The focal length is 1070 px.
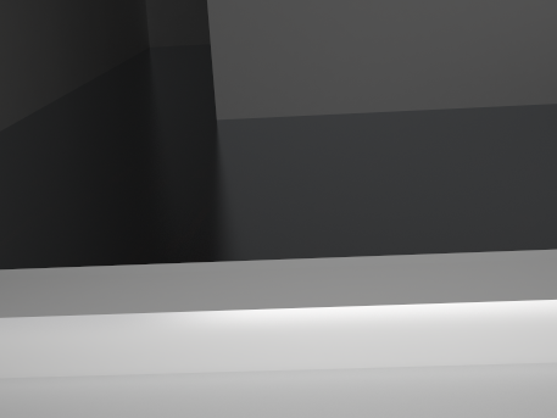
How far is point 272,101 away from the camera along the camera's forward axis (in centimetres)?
674

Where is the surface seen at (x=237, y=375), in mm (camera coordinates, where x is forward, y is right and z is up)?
(1009, -37, -151)

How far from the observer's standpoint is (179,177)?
5.42 metres

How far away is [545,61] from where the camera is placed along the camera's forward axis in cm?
647

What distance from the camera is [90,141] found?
6435 mm

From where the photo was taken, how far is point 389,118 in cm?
646

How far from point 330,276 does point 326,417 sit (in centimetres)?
19

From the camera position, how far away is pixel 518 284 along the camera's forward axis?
1006 millimetres

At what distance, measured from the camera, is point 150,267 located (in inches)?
52.3

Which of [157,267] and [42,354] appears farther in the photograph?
[157,267]

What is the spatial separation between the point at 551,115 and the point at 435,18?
0.92 m

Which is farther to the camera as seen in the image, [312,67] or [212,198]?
[312,67]

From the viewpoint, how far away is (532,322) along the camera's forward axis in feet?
3.19

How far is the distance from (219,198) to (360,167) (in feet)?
2.56

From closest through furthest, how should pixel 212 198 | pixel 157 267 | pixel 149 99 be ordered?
1. pixel 157 267
2. pixel 212 198
3. pixel 149 99

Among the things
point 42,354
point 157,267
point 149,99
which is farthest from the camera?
point 149,99

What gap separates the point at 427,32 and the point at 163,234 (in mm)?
2716

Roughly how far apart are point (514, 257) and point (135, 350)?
48cm

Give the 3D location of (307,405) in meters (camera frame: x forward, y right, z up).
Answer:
(0.94, 0.03, -0.17)

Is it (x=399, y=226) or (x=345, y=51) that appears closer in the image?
(x=399, y=226)

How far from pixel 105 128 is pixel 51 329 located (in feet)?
19.3

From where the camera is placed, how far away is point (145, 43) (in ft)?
35.0

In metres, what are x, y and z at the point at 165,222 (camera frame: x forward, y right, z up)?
(4.66, -0.48, -0.05)
